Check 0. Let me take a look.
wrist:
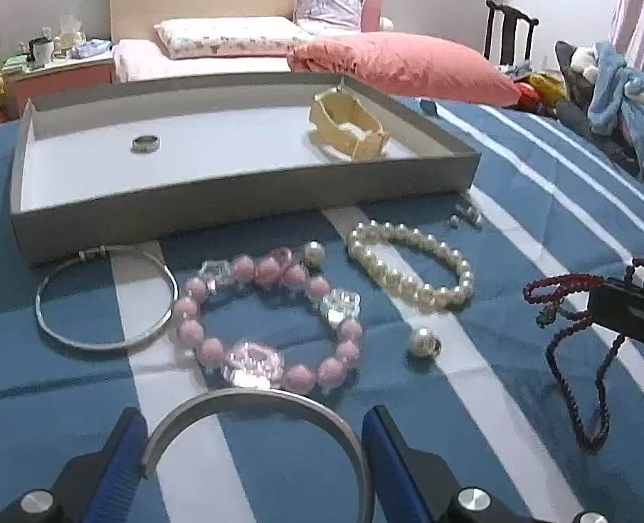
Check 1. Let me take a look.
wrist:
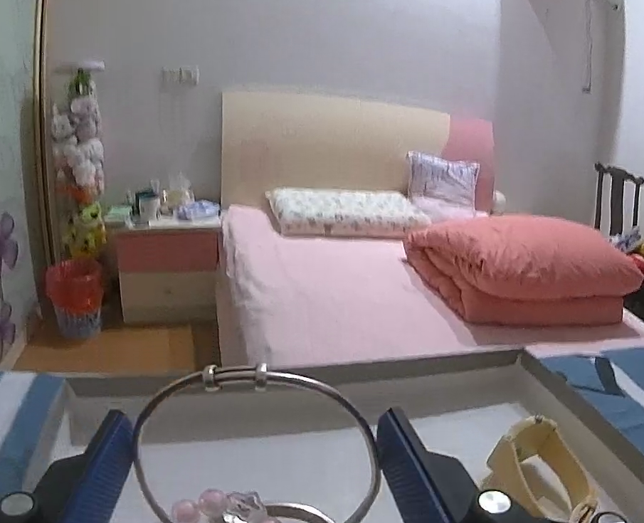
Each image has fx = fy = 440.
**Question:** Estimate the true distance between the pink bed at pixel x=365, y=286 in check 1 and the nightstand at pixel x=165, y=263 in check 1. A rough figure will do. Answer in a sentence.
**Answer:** It comes to 90 cm.

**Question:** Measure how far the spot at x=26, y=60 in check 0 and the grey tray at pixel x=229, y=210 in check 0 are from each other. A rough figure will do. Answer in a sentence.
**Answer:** The distance is about 195 cm.

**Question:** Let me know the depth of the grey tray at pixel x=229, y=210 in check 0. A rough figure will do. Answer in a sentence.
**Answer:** The grey tray at pixel x=229, y=210 in check 0 sits about 24 cm away.

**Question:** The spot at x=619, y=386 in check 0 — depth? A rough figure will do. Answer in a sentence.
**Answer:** The depth is 21 cm.

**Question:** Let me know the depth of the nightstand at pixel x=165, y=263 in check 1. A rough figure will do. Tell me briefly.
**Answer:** Around 175 cm.

